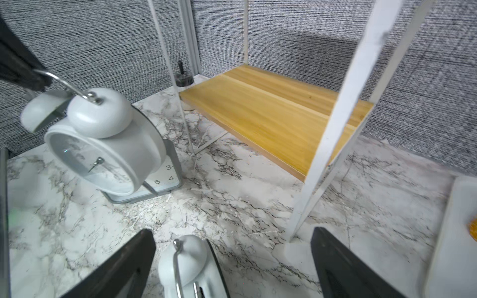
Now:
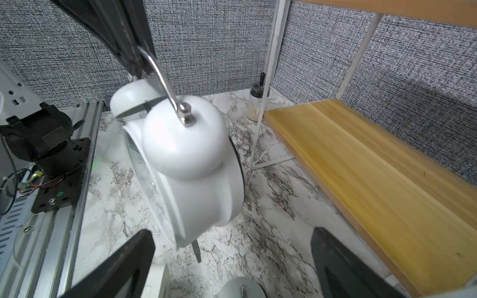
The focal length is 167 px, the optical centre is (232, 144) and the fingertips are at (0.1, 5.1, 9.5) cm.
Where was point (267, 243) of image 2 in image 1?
[221, 208]
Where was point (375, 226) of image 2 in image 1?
[276, 147]
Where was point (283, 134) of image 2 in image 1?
[199, 106]
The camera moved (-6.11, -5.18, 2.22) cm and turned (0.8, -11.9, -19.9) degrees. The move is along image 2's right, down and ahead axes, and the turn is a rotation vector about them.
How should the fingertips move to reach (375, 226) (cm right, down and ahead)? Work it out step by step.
Same point in image 1: (276, 147)
Lens distortion: small
With the camera's turn undone = (276, 147) rotated by (-0.8, 11.9, 19.9) degrees = (311, 172)
Parallax in x = 311 − 375 = -64 px
Pixels from centre = 311 − 232 = 79 px
Depth = (focal length × move right − pixels from centre × move ahead) / parallax = (167 × (-6.11) − 79 × 2.22) / (-64) = (-1020.37 − 175.38) / (-64) = -1195.75 / (-64) = 18.7 cm
Right of the camera ≈ 16.1 cm
Down from the camera ≈ 8.6 cm
Offset = (right, down, depth) − fingertips = (16.1, 8.6, 18.7) − (0.1, 5.1, 9.5) = (16.0, 3.5, 9.2) cm
Between the fingers? no
